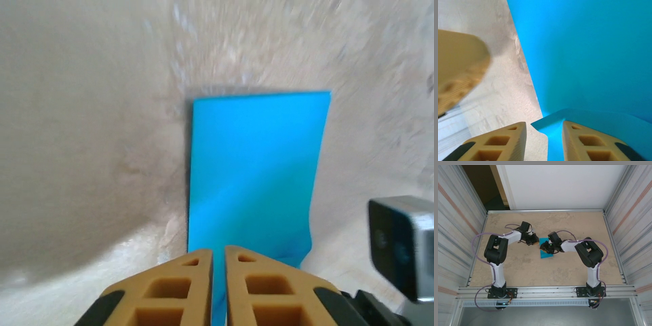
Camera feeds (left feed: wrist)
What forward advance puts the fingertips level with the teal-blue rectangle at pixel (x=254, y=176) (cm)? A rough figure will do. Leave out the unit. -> 5
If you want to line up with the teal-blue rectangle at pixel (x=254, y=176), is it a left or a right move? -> right
